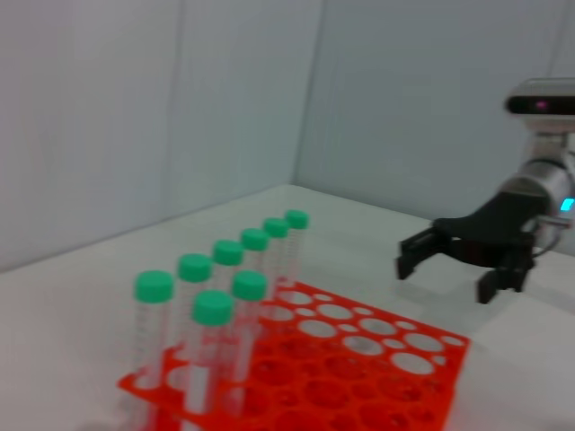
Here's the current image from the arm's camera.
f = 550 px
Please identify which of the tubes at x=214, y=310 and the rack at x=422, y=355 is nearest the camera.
The tubes is nearer the lens.
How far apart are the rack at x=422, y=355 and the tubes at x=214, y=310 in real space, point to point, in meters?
0.188 m
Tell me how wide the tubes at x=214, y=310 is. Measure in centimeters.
It's about 1.9 cm across.
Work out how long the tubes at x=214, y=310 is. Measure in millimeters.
close to 70 mm
